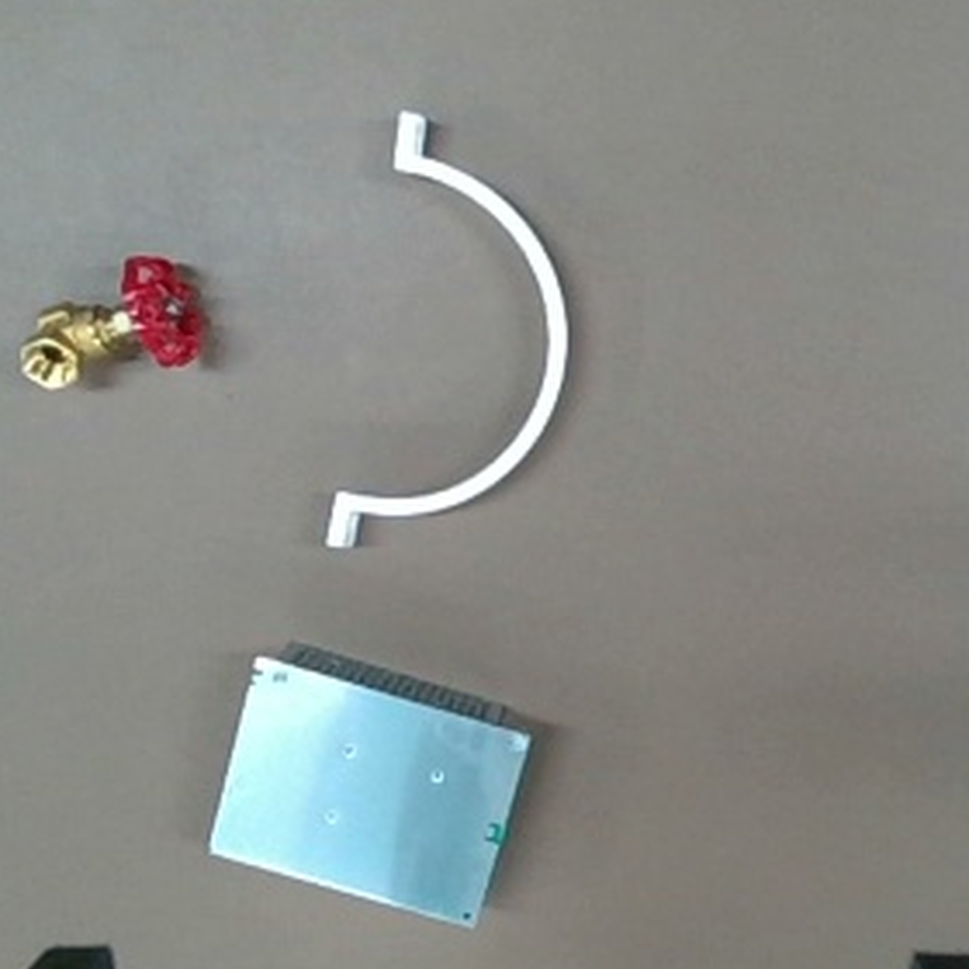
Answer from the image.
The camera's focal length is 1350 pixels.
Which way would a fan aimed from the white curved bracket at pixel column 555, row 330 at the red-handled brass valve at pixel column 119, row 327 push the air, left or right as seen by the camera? Left
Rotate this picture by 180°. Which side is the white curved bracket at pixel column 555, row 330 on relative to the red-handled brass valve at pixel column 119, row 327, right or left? Left
